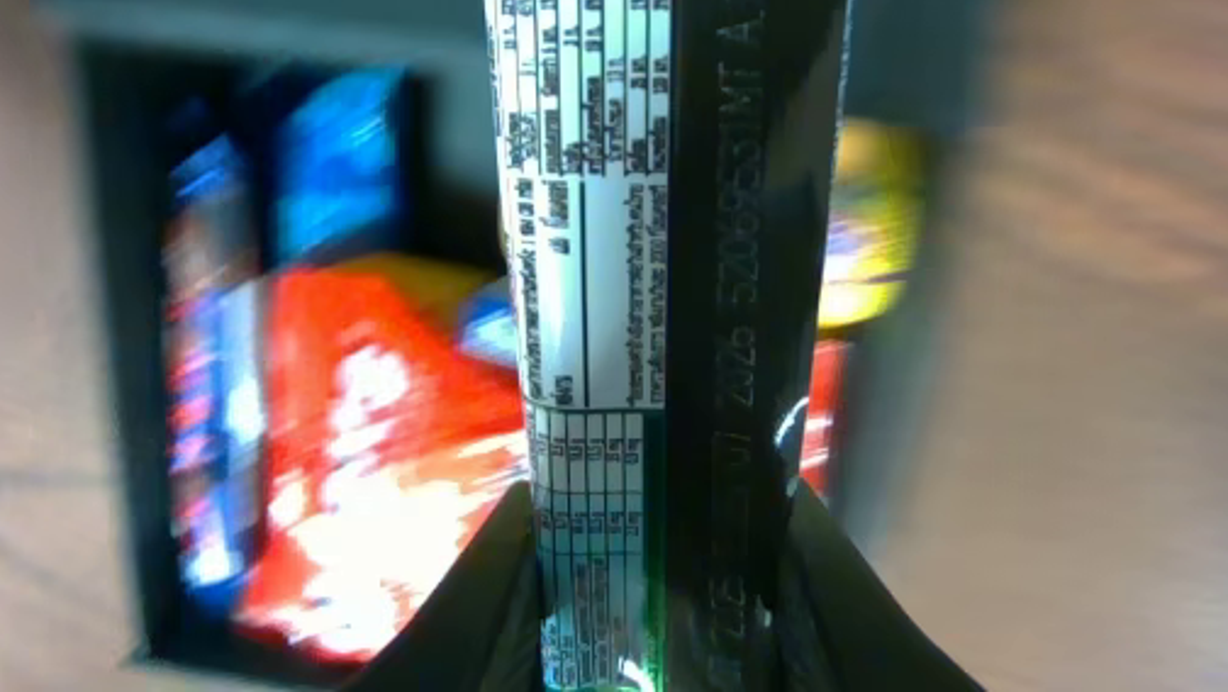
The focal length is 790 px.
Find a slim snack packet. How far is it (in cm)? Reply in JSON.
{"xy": [661, 23], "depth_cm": 5.9}
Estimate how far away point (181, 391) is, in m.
0.208
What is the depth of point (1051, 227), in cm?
23.5
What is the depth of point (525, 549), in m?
0.074
